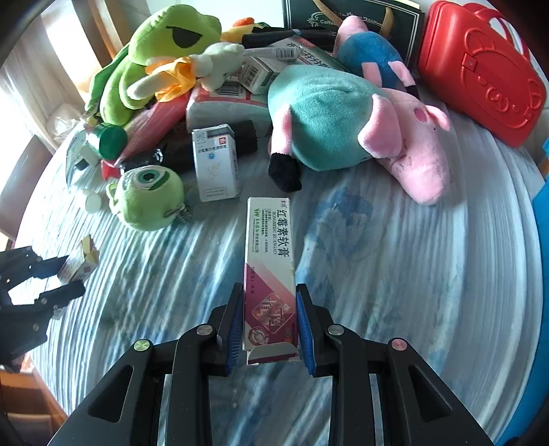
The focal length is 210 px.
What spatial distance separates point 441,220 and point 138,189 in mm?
275

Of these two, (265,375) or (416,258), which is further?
(416,258)

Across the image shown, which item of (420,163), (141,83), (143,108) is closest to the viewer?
(141,83)

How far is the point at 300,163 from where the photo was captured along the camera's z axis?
19.5cm

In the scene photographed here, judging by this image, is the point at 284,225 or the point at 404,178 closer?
the point at 284,225

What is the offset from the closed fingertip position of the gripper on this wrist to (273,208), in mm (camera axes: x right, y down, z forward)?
(1, -54, 10)

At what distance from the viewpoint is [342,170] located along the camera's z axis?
18.9 centimetres

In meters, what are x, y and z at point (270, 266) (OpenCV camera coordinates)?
(0.000, 0.017, 0.117)

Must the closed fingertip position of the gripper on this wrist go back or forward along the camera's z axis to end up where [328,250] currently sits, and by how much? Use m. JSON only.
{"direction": "forward", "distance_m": 0.031}

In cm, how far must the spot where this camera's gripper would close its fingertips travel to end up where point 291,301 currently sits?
2.4

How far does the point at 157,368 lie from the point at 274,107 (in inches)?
7.41

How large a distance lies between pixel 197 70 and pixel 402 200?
21.7cm

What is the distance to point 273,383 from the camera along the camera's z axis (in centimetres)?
12.4

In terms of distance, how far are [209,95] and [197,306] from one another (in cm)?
18.9

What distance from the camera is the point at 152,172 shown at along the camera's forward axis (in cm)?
15.4

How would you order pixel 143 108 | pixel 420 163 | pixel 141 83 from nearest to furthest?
1. pixel 141 83
2. pixel 420 163
3. pixel 143 108

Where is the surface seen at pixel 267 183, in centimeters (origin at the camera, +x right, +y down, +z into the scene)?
(-0.3, -4.8, 19.1)

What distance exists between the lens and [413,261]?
0.148 metres

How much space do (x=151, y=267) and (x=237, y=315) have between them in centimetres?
11.9

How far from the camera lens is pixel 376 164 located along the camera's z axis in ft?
0.622

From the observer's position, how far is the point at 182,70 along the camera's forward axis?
0.121 m

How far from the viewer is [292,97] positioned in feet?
0.449

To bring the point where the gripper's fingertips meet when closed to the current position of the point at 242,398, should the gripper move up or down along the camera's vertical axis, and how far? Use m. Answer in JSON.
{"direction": "down", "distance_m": 0.083}

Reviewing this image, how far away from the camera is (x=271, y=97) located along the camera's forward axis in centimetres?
15.5

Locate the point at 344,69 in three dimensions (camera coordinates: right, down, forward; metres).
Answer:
(0.099, -0.222, 0.206)

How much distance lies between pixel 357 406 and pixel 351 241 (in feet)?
0.439
